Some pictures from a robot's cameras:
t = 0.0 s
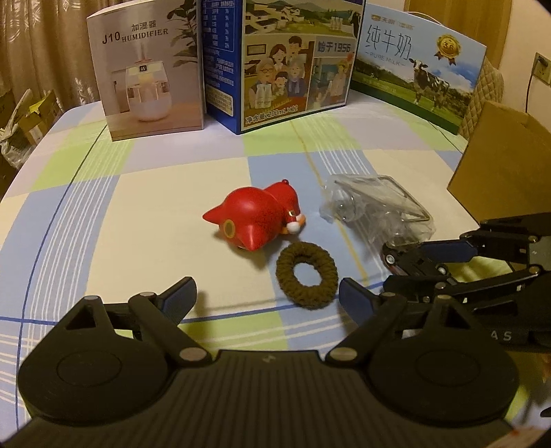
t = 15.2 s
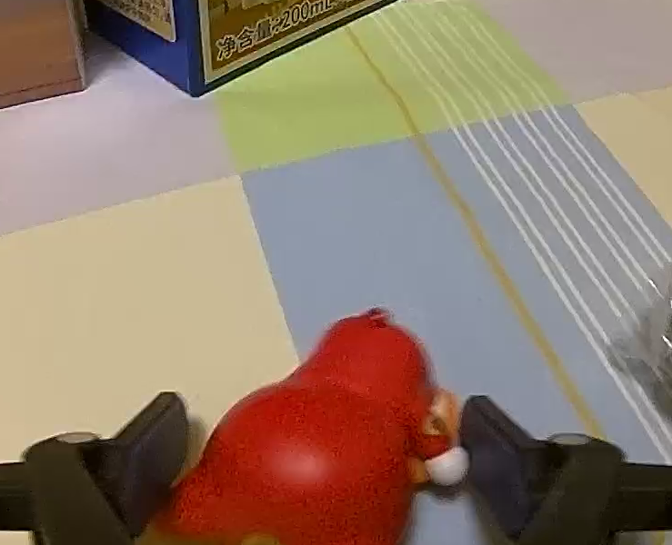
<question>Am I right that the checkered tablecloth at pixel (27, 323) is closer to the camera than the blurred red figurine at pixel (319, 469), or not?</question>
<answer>no</answer>
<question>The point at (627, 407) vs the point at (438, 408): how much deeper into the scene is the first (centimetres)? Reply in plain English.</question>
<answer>Depth difference is 2.8 centimeters.</answer>
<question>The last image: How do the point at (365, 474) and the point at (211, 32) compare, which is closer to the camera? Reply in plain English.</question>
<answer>The point at (365, 474), it seems.</answer>
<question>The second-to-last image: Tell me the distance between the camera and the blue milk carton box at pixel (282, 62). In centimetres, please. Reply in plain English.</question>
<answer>Around 27.1 centimeters.</answer>
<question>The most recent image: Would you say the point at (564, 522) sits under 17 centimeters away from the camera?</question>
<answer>yes</answer>
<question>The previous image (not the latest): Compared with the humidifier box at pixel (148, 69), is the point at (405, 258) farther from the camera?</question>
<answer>no</answer>
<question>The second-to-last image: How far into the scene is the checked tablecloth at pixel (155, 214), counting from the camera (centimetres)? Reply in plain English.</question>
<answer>Roughly 21.3 centimeters from the viewpoint.</answer>
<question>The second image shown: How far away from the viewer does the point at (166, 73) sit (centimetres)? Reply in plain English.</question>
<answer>That's 26.4 centimeters.</answer>
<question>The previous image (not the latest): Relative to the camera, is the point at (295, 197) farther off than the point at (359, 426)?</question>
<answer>yes</answer>
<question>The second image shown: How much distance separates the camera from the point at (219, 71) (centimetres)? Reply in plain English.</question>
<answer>It's 26.0 centimeters away.</answer>
